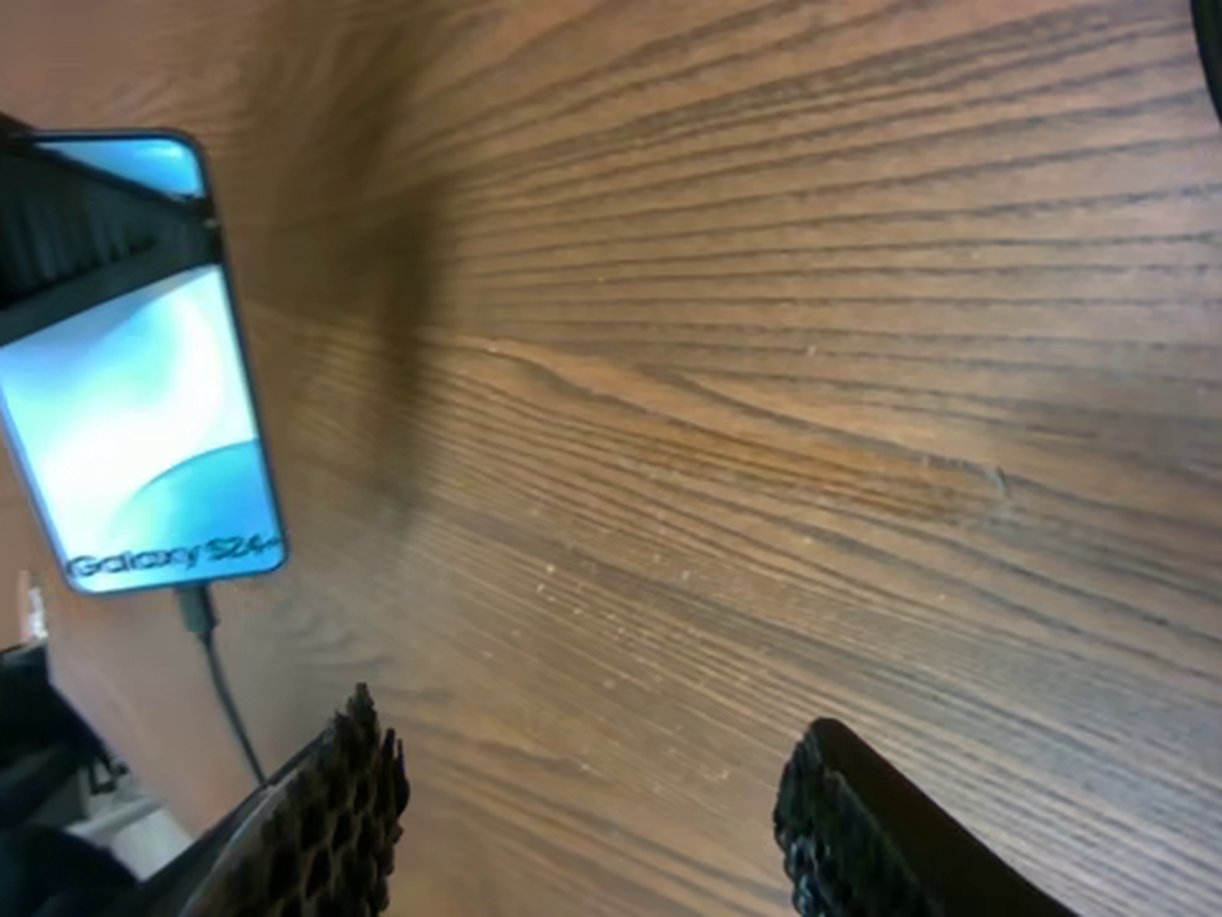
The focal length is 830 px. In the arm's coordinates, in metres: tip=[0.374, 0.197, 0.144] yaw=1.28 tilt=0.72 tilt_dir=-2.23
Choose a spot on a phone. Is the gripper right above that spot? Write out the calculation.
Phone: pixel (118, 390)
Going straight down, the gripper lands at: (993, 506)
Gap right in the image ≈ -0.231 m
Gap up in the image ≈ 0.022 m
Image right, in the arm's axes = (cos(yaw), sin(yaw)) = (cos(1.28), sin(1.28)) = (0.287, 0.958)
Image up, in the arm's axes = (-sin(yaw), cos(yaw)) = (-0.958, 0.287)
Move = gap right × image right + gap up × image up = -0.231 × (0.287, 0.958) + 0.022 × (-0.958, 0.287) = (-0.087, -0.215) m
Target = tip + move = (0.374, 0.197) + (-0.087, -0.215) = (0.287, -0.018) m
Distance to move = √((-0.087)² + (-0.215)²) = 0.232 m
Lined up (within 0.02 m)? 0.232 ≥ 0.02, so no
